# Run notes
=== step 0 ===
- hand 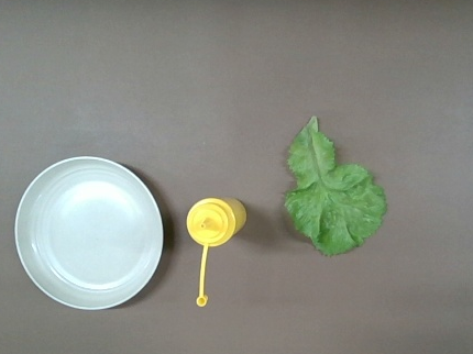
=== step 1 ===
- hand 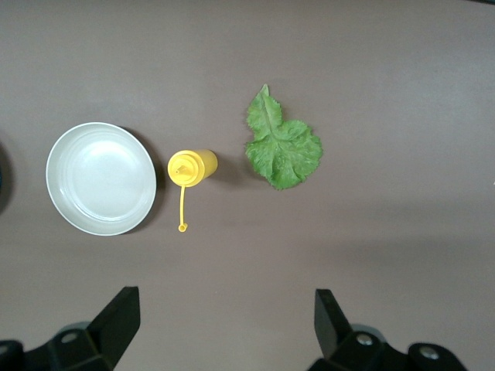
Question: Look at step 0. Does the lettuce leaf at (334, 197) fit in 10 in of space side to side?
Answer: yes

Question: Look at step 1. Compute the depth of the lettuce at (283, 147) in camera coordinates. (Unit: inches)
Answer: approximately 19.6 in

